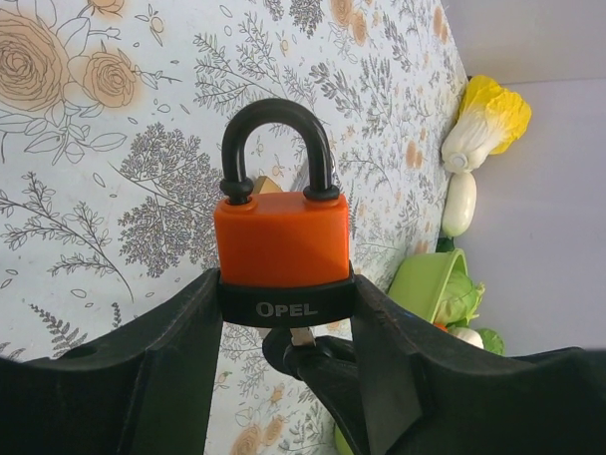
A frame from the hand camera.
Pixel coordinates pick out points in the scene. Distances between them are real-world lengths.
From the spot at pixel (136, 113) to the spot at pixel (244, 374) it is 0.221 meters.
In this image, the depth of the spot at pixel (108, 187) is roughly 0.202 meters.
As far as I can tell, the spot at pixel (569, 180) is 0.712 meters from the camera.
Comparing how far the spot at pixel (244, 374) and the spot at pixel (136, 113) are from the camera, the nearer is the spot at pixel (136, 113).
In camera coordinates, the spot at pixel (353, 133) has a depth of 0.418 meters.
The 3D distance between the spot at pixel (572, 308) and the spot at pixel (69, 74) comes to 0.781 meters.
